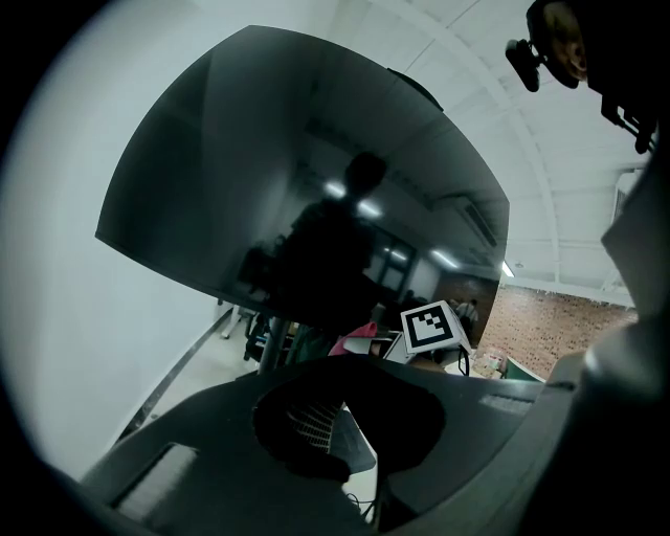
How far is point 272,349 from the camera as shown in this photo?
0.38 meters

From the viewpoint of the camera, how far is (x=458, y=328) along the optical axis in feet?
0.53

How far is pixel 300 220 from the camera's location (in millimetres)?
272

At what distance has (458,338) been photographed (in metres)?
0.15

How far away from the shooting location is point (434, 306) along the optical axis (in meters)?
0.19

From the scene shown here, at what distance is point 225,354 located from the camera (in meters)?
1.19

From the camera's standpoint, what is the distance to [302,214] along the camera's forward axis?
271 mm

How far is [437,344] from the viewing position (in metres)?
0.16

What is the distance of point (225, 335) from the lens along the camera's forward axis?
1375 millimetres
